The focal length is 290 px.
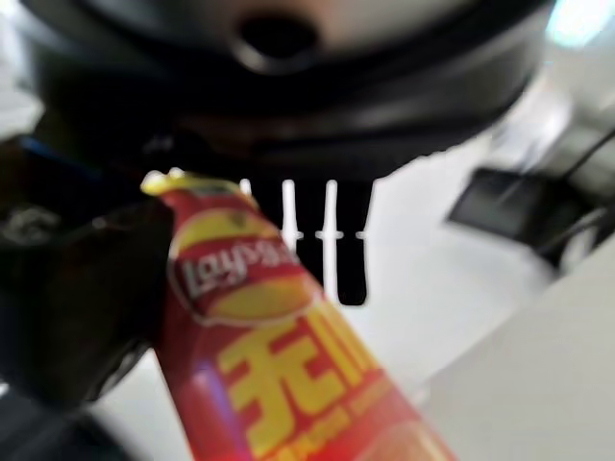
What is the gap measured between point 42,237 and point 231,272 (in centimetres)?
3.8

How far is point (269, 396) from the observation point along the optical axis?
65 mm

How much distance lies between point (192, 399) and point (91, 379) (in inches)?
0.90

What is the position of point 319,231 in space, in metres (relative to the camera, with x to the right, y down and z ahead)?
(0.007, -0.004, 0.144)

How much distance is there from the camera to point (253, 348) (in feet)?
0.228

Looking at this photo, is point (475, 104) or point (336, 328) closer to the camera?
point (475, 104)

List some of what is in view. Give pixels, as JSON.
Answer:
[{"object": "can", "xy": [288, 383]}]

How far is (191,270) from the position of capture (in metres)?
0.077

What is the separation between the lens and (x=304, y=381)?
67 millimetres

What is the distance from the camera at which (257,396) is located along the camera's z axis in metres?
0.065

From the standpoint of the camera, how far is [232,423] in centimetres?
6.4

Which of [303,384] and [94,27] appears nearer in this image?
[94,27]

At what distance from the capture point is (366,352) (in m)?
0.078

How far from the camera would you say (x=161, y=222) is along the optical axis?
6.2 centimetres

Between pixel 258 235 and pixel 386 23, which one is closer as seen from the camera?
pixel 386 23

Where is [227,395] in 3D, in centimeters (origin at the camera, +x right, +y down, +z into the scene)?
(-1.8, 3.5, 6.6)

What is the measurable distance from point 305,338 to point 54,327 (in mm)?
51

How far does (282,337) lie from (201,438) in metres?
0.028
